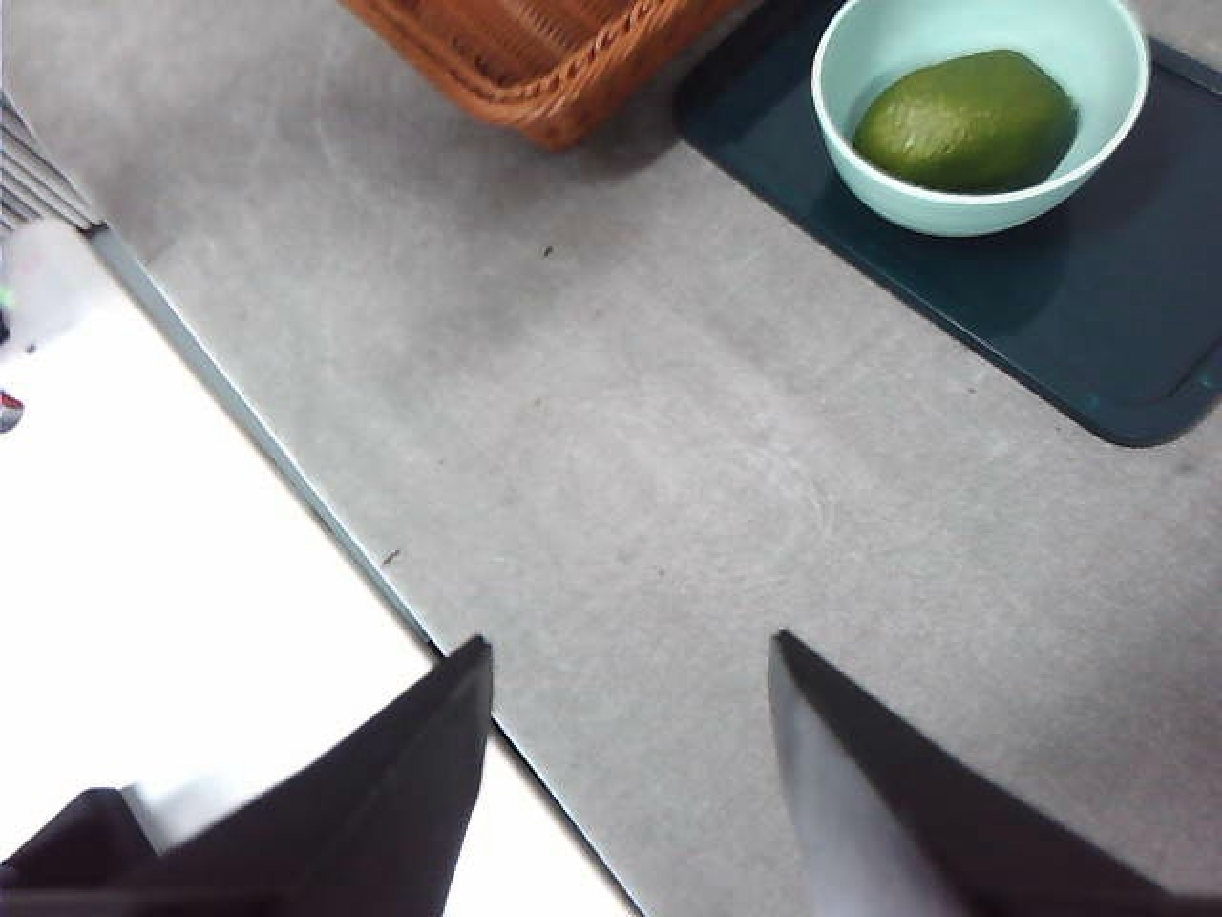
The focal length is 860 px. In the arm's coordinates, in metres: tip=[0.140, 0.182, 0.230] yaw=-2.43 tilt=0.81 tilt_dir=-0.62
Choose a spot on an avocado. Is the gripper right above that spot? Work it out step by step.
Avocado: pixel (965, 119)
Where the gripper would land: (761, 766)
Gap right in the picture ≈ 0.091 m
Gap up in the picture ≈ 0.224 m
Picture right, in the arm's axes = (cos(yaw), sin(yaw)) = (cos(-2.43), sin(-2.43)) = (-0.757, -0.653)
Picture up, in the arm's axes = (-sin(yaw), cos(yaw)) = (0.653, -0.757)
Move = gap right · picture right + gap up · picture up = 0.091 · (-0.757, -0.653) + 0.224 · (0.653, -0.757) = (0.077, -0.229) m
Target = tip + move = (0.140, 0.182) + (0.077, -0.229) = (0.217, -0.047) m
Distance to move = √(0.077² + (-0.229)²) = 0.242 m
Lined up (within 0.02 m)? 0.242 ≥ 0.02, so no
